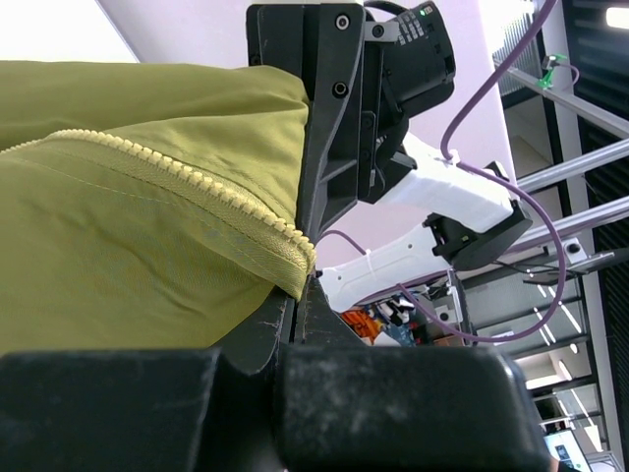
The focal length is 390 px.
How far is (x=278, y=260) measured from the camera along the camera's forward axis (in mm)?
116

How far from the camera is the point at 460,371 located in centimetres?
3.3

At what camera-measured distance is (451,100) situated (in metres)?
0.727

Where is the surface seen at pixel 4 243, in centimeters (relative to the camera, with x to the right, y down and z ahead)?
(-10.1, 0.2, 12.3)

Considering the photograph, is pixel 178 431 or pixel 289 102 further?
pixel 289 102

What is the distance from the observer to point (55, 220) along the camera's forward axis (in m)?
0.125

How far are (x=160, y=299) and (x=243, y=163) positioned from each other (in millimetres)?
54

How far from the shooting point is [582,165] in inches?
44.31

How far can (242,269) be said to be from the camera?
0.121m

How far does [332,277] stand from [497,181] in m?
0.283

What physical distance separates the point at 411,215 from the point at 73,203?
0.833 metres

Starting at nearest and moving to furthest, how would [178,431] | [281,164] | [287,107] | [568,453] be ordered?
[178,431], [281,164], [287,107], [568,453]

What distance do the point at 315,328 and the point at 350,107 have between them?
0.147m

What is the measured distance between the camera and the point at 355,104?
0.205m

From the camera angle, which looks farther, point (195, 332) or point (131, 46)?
point (131, 46)

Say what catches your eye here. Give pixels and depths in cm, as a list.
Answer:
- zipper teeth [177, 172]: 11.2 cm

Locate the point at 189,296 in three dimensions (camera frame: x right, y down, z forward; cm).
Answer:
(-4.2, 2.0, 12.6)

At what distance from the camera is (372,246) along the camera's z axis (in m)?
0.949
